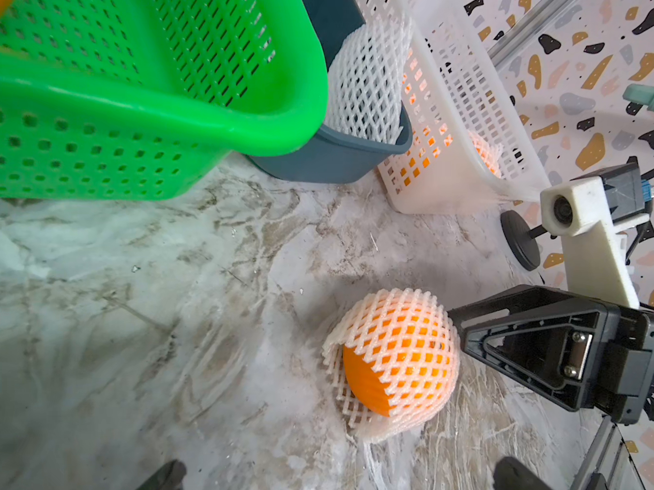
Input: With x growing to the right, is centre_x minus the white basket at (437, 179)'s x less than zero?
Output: yes
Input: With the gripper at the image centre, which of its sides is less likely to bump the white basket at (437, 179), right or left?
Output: left
